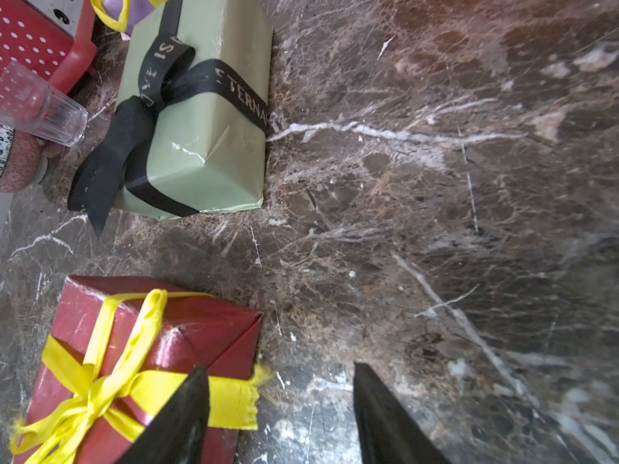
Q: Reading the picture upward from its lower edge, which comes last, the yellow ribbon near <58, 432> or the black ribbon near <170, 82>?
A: the black ribbon
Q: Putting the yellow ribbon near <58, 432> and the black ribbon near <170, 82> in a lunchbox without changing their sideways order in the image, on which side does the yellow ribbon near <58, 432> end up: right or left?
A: left
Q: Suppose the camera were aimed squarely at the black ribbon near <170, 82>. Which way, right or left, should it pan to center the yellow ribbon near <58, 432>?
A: left
